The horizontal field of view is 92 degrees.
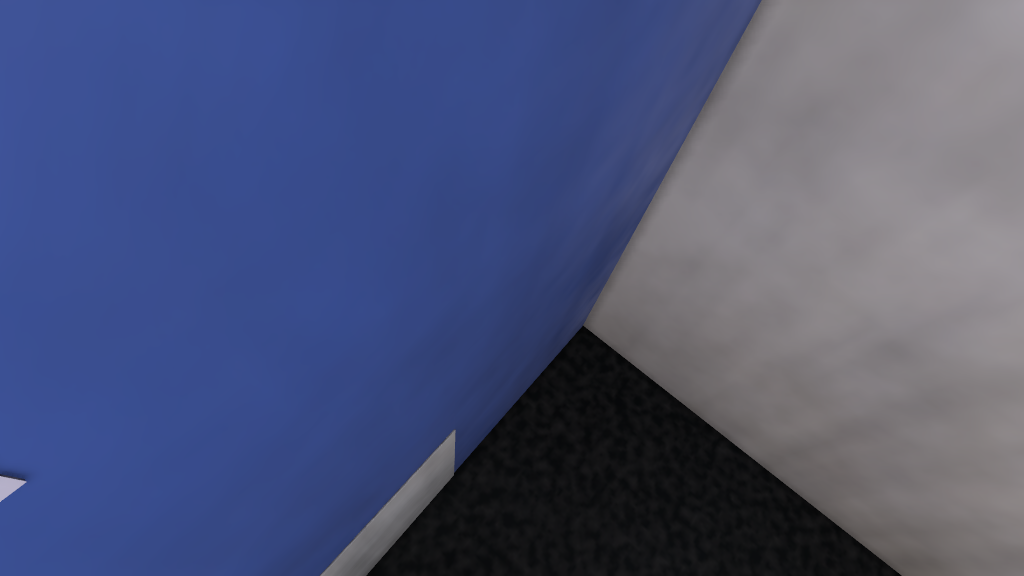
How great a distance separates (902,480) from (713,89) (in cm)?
152.6

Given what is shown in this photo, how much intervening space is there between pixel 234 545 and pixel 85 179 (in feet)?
1.94

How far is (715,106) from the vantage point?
1.29 m

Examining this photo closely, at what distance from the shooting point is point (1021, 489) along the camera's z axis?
1.43 meters

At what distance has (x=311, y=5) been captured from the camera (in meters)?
0.25

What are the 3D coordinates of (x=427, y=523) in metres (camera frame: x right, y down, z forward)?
(-0.343, 0.955, 1.997)

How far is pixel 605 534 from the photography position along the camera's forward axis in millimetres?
2048

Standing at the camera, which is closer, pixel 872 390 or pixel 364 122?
pixel 364 122

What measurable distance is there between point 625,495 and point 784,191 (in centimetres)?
143.4

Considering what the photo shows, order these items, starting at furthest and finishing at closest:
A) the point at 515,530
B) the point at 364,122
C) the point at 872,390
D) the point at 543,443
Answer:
1. the point at 543,443
2. the point at 515,530
3. the point at 872,390
4. the point at 364,122

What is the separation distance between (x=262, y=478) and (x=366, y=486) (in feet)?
1.54

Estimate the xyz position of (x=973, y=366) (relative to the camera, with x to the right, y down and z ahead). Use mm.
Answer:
(1202, 205, 1283)

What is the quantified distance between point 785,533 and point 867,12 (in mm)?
2036

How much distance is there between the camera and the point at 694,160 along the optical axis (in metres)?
1.44

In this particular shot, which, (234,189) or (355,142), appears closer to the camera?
(234,189)

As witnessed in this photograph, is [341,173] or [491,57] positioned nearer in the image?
[341,173]

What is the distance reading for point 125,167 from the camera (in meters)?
0.23

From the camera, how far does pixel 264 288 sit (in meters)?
0.36

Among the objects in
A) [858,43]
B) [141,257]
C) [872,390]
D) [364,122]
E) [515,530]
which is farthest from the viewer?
[515,530]

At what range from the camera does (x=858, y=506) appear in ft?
6.50

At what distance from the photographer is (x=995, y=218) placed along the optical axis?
1.04 meters

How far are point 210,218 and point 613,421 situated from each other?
86.69 inches

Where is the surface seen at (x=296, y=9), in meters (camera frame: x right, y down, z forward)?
(-0.108, -0.140, 0.248)
